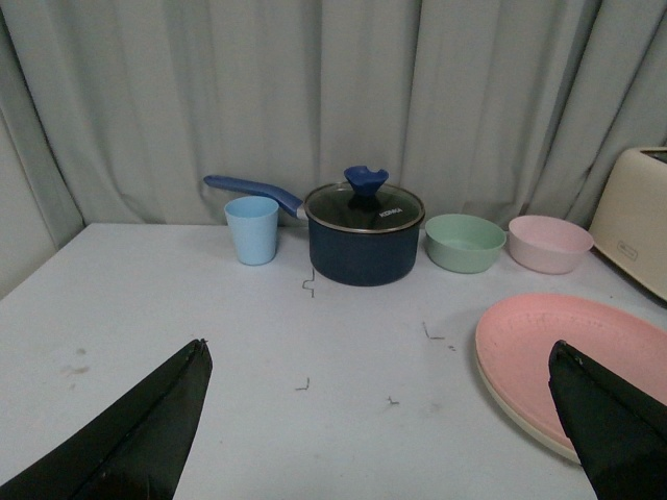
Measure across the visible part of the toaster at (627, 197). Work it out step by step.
Real span ≈ 18.1 cm
Edge pixels: (627, 150), (627, 274)
Span in the image = 274 - 150 = 124 px
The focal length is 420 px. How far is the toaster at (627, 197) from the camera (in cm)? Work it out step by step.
Depth = focal length · real span / span in the image = 420 · 18.1 / 124 = 61.3 cm
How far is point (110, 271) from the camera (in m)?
0.603
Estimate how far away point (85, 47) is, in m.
0.544
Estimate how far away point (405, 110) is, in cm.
59.1
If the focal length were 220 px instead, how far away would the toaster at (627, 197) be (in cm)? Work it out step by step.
Depth = focal length · real span / span in the image = 220 · 18.1 / 124 = 32.1 cm
